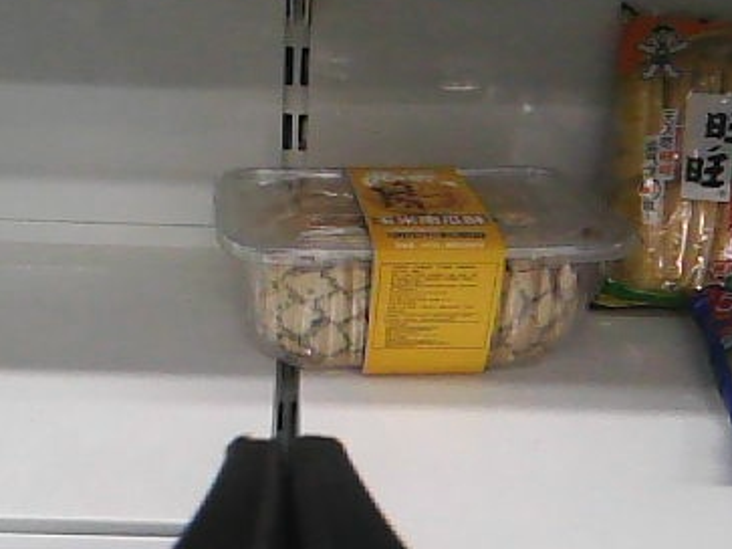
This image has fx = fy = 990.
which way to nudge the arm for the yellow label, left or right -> right
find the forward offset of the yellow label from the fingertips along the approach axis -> 0.414 m
